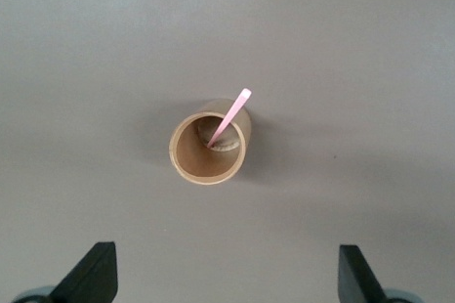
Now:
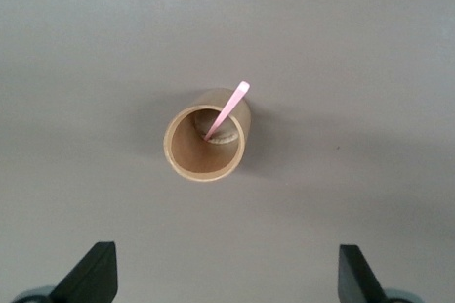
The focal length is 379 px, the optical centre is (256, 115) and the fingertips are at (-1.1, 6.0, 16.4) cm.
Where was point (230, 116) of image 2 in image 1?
[232, 123]
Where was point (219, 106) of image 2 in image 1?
[221, 113]
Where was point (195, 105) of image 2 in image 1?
[199, 112]
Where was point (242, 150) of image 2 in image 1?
[243, 155]
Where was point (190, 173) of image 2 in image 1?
[193, 177]
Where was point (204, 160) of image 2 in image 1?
[206, 165]
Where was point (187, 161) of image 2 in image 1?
[191, 166]
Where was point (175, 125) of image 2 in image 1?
[180, 131]
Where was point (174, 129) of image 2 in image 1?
[179, 134]
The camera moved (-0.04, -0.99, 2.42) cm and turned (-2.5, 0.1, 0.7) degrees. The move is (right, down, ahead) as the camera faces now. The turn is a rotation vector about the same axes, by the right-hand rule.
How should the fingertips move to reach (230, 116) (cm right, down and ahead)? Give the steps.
Same point in image 1: (232, 123)
Lens distortion: small
Corrected for the turn = (232, 123) rotated by (2.5, -0.1, -0.7) degrees = (231, 107)
Disparity in y = 107 - 116 = -9 px, too small to triangulate
Depth ≈ 36.9 cm
Right of the camera = (x - centre x) · depth / focal length = (230 - 256) · 36.9 / 379 = -2.5 cm
Down from the camera = (y - centre y) · depth / focal length = (116 - 115) · 36.9 / 379 = 0.1 cm
Offset = (right, down, depth) - fingertips = (-2.5, 0.1, 36.9) - (-1.1, 6.0, 16.4) = (-1.4, -5.9, 20.5) cm
Between the fingers? no
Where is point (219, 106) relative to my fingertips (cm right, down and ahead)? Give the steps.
Same point in image 1: (221, 113)
Lens distortion: small
Corrected for the turn = (221, 113) rotated by (2.5, -0.1, -0.7) degrees = (220, 97)
Disparity in y = 97 - 106 = -9 px, too small to triangulate
Depth ≈ 36.9 cm
Right of the camera = (x - centre x) · depth / focal length = (219 - 256) · 36.9 / 379 = -3.6 cm
Down from the camera = (y - centre y) · depth / focal length = (106 - 115) · 36.9 / 379 = -0.9 cm
Offset = (right, down, depth) - fingertips = (-3.6, -0.9, 36.9) - (-1.1, 6.0, 16.4) = (-2.5, -6.9, 20.5) cm
Between the fingers? no
